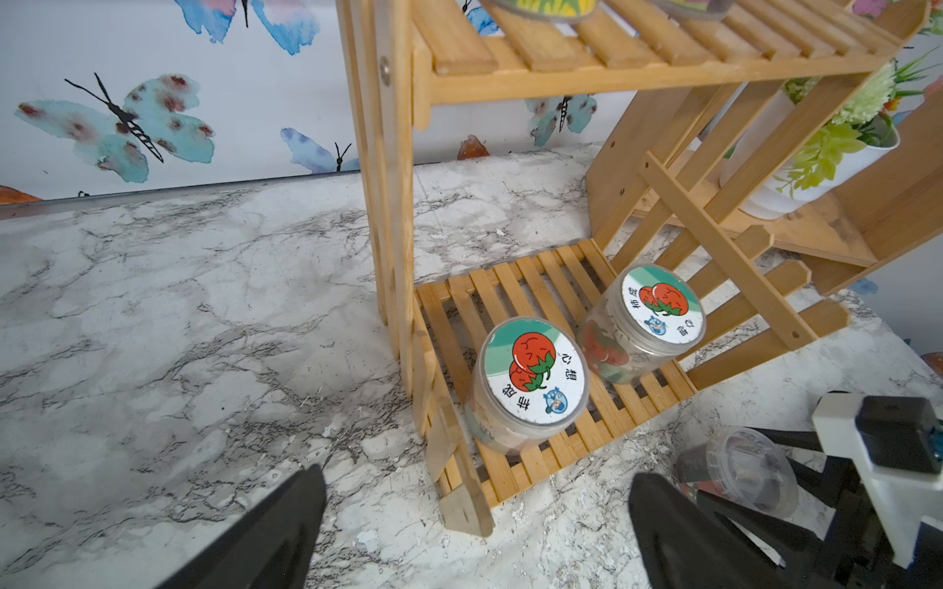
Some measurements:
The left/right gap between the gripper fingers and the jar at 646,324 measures 0.14 metres to the right.
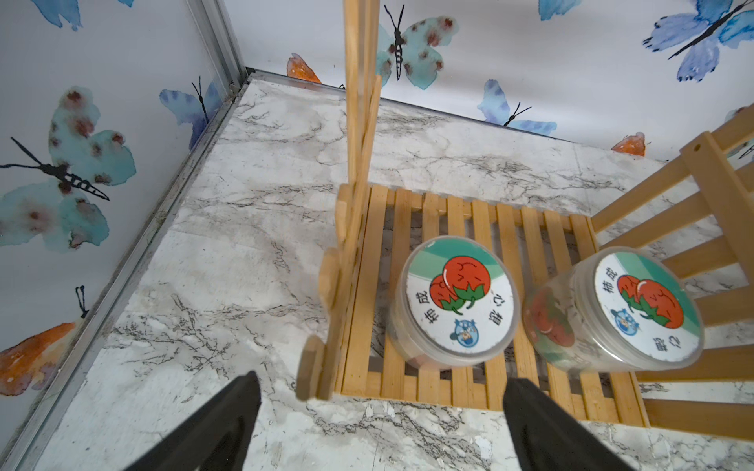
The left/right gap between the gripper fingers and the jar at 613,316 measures 0.15 metres to the right.
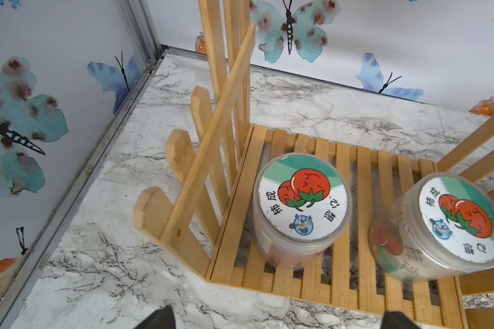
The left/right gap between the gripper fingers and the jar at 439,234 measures 0.13 metres to the right.
